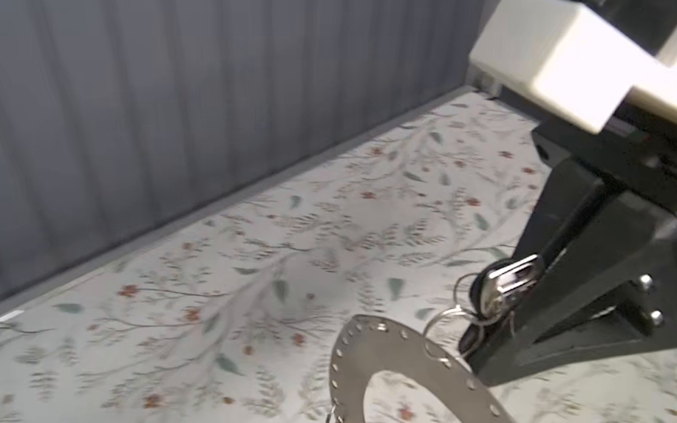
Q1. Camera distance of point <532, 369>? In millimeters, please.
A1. 194 millimeters

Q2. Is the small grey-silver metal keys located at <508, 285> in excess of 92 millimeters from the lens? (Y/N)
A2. Y

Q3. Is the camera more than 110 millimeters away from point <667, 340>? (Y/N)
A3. Y

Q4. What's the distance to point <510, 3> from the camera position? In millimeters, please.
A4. 140 millimeters

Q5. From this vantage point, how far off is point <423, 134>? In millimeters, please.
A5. 731 millimeters

